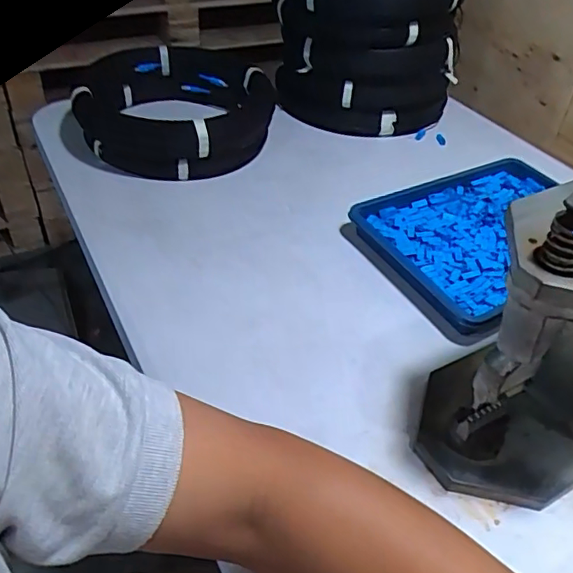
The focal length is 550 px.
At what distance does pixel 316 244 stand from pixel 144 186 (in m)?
0.261

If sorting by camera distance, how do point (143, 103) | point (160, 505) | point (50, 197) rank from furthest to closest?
point (50, 197), point (143, 103), point (160, 505)

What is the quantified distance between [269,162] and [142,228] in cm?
23.1

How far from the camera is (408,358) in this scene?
0.585 m

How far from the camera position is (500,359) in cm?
42.2

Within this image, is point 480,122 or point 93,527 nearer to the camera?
point 93,527

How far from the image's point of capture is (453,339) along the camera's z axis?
24.08 inches

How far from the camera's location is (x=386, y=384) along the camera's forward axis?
563 mm

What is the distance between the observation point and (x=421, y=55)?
33.67 inches

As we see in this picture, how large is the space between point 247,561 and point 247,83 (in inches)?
28.88

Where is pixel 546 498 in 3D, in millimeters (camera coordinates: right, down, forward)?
(220, 179, 468)

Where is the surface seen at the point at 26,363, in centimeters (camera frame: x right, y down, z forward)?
(-12.1, 3.6, 25.7)

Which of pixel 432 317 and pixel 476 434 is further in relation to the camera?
pixel 432 317

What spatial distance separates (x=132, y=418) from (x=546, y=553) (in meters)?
0.358

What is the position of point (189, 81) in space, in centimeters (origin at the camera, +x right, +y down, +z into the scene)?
(-16.1, -34.2, 92.2)

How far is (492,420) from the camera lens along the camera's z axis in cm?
48.3

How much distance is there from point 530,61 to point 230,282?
0.742 metres

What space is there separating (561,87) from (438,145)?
0.877 ft

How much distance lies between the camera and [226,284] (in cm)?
64.8

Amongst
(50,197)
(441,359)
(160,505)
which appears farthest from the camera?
(50,197)

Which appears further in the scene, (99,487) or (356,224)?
(356,224)

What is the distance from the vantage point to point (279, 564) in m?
0.321

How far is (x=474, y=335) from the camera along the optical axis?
60.3 centimetres
